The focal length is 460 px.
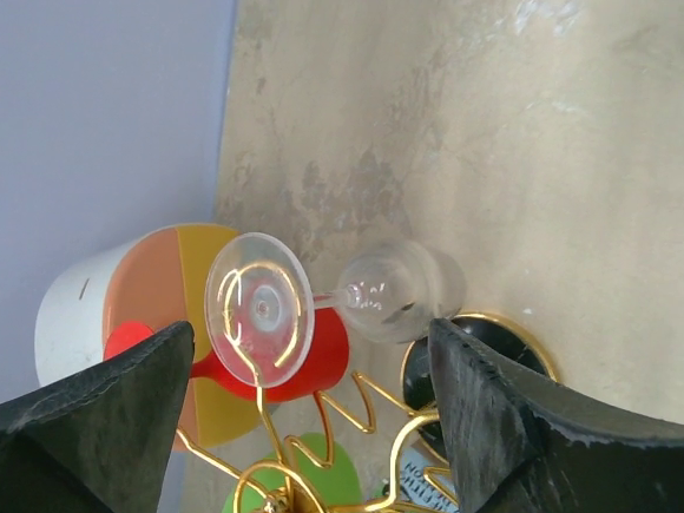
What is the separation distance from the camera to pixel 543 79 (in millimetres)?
423

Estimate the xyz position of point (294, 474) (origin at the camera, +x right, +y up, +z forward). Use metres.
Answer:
(-0.022, -0.101, 0.212)

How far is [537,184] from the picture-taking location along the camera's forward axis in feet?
1.40

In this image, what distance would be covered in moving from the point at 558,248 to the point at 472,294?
0.09 m

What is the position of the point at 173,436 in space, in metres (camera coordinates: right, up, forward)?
(-0.048, -0.051, 0.130)

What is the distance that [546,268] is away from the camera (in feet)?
1.39

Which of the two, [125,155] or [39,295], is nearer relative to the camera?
[39,295]

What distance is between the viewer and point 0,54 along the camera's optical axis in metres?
0.48

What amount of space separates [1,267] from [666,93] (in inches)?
26.87

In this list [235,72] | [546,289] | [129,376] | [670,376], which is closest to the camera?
[129,376]

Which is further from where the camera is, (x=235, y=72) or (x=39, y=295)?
(x=235, y=72)

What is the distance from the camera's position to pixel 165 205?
66.1 cm

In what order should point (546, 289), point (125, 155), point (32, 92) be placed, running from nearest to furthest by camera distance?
1. point (546, 289)
2. point (32, 92)
3. point (125, 155)

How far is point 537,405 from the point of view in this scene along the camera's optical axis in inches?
3.17

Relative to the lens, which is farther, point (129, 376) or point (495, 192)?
point (495, 192)

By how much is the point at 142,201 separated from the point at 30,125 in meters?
0.16

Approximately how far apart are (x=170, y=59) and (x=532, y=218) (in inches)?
20.51

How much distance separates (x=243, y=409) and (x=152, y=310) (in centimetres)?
14.8

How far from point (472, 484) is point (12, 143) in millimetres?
591

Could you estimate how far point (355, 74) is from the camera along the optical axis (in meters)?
0.55

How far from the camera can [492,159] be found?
0.45m

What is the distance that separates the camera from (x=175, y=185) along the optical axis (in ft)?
2.19

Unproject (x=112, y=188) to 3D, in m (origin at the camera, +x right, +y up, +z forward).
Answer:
(-0.303, 0.090, 0.597)
